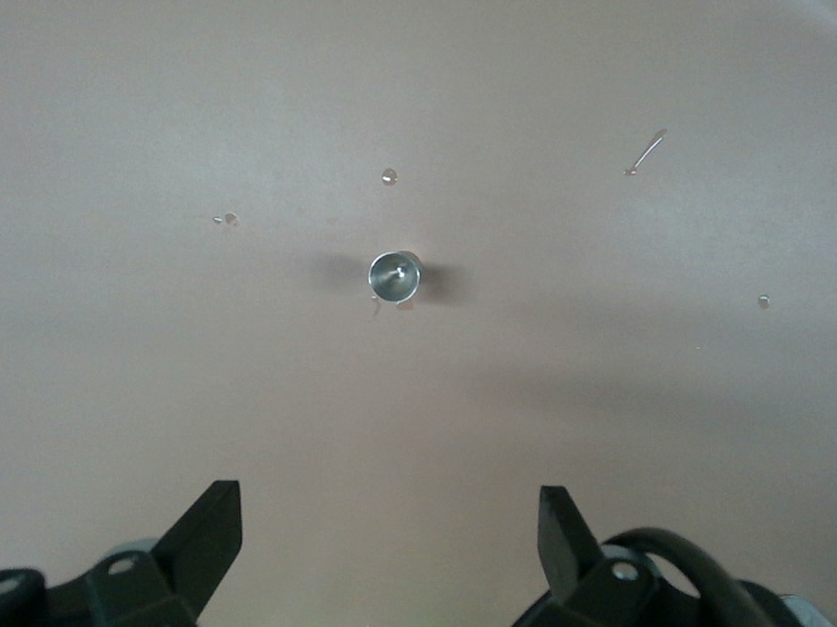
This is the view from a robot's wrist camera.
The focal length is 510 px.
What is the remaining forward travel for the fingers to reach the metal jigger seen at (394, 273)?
around 0.432 metres
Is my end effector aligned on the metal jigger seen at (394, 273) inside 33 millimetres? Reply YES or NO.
NO
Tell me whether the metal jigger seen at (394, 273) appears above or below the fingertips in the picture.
above
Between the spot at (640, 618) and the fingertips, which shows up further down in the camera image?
the spot at (640, 618)
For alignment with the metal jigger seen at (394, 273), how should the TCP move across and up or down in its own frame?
left: 0.023 metres, up: 0.077 metres
